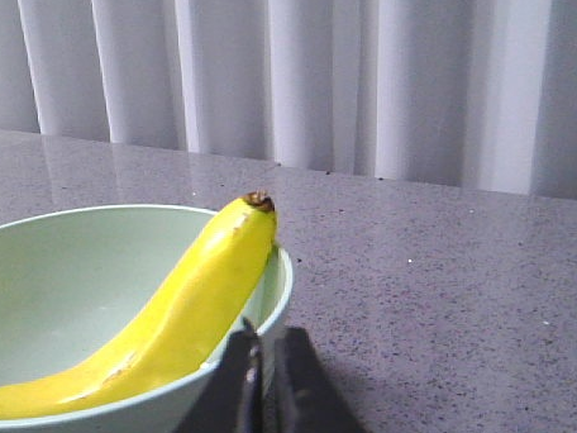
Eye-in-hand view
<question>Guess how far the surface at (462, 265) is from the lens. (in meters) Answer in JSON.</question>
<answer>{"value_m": 0.506}</answer>
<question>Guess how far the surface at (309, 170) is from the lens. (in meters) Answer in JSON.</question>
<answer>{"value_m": 0.749}</answer>
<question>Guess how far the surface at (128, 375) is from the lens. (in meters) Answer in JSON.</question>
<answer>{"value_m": 0.271}</answer>
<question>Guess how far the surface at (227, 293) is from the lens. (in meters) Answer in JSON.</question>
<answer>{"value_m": 0.288}</answer>
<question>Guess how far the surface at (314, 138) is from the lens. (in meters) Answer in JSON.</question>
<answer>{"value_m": 0.744}</answer>
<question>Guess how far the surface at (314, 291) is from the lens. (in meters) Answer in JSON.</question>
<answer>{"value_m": 0.469}</answer>
